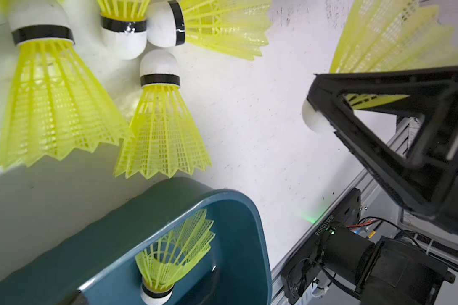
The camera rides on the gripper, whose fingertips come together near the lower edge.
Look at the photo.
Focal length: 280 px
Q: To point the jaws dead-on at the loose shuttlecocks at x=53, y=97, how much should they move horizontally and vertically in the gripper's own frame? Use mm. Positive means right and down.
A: (-82, -46)
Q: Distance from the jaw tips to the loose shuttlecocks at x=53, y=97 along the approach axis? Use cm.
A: 6.3
